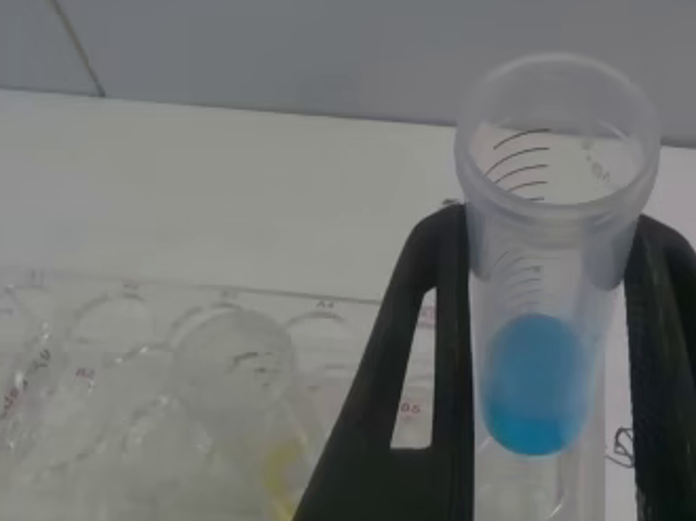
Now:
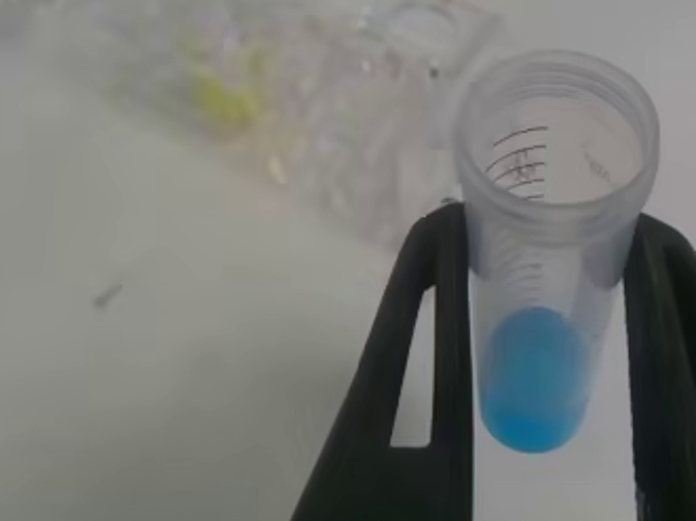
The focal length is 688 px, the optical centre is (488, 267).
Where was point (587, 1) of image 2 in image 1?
hidden
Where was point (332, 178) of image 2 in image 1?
out of view
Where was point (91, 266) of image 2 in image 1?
out of view
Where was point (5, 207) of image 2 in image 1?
out of view
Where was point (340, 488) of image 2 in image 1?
on the gripper
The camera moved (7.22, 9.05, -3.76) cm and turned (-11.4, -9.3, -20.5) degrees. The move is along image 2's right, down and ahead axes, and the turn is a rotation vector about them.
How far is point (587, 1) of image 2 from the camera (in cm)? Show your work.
Match in image 1: hidden, so can't triangulate
Estimated depth ≈ 37.8 cm
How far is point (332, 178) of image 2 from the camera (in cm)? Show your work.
Match in image 1: out of view, so can't triangulate
Estimated depth ≈ 31.3 cm
